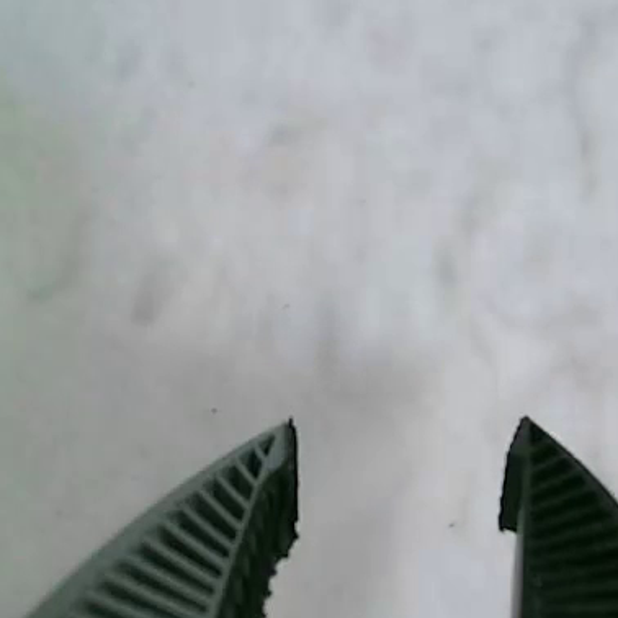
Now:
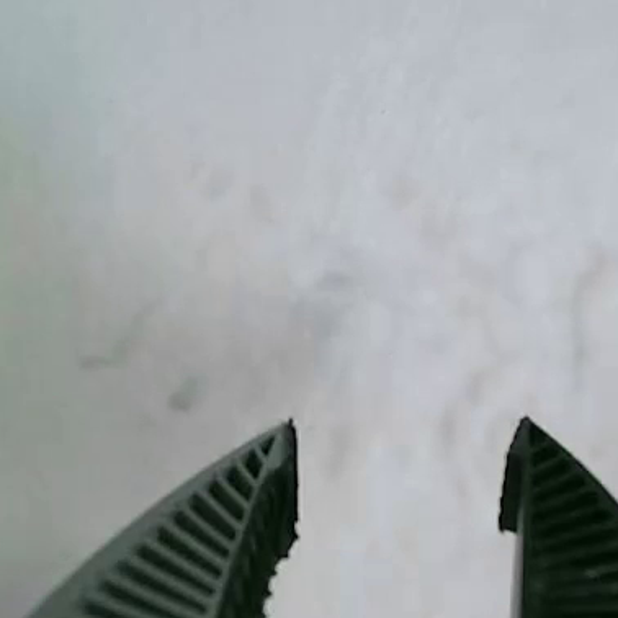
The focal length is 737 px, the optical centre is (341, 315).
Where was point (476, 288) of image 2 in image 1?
[449, 97]
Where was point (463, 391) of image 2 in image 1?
[457, 222]
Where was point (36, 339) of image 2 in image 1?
out of view
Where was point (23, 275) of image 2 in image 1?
out of view
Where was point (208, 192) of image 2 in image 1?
[118, 68]
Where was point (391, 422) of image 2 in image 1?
[381, 278]
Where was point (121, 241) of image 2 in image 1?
[37, 150]
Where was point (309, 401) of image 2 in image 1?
[284, 277]
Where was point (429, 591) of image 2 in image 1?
[462, 454]
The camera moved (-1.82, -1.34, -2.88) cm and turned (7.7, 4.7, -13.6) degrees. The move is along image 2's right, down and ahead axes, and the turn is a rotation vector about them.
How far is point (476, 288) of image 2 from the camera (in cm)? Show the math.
In image 1: (449, 97)
Lens distortion: small
Without the rotation = (449, 97) rotated by (-7.7, -4.7, 13.6) degrees = (421, 225)
Shift in y = 225 - 288 = -63 px
Pixels from centre = 225 - 315 = -90 px
Depth = (focal length × move down - pixels from centre × move ahead) / shift = (737 × (-1.34) - (-90) × (-2.88)) / (-63) = (-987.58 - 259.2) / (-63) = -1246.78 / (-63) = 19.8 cm
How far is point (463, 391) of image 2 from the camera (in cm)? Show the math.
In image 1: (457, 222)
Lens distortion: small
Without the rotation = (457, 222) rotated by (-7.7, -4.7, 13.6) degrees = (402, 343)
Shift in x = 402 - 463 = -61 px
Pixels from centre = 402 - 341 = 61 px
Depth = (focal length × move right - pixels from centre × move ahead) / shift = (737 × (-1.82) - 61 × (-2.88)) / (-61) = (-1341.34 - (-175.68)) / (-61) = -1165.66 / (-61) = 19.1 cm
